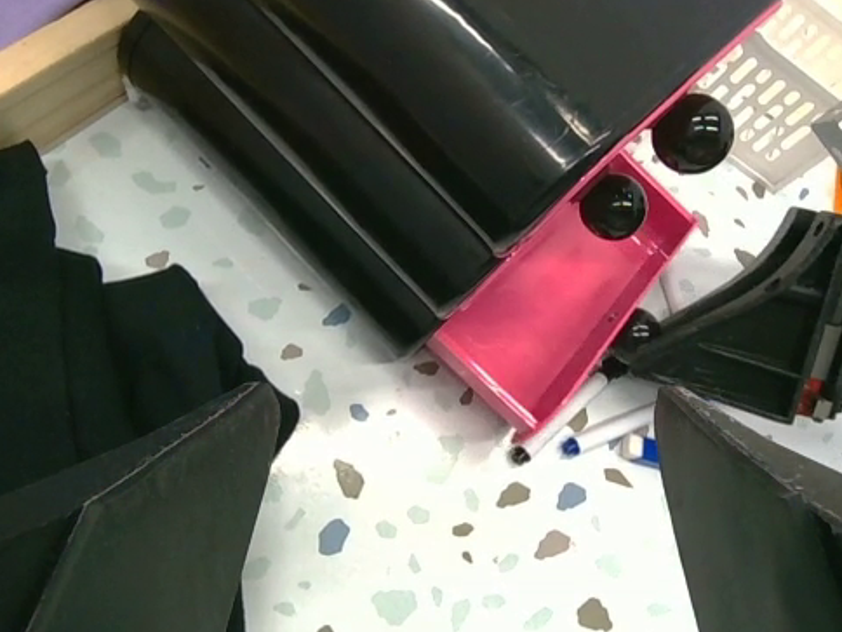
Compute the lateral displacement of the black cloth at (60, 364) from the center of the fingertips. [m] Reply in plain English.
The left/right displacement of the black cloth at (60, 364) relative to the tool tip is 0.132 m left.
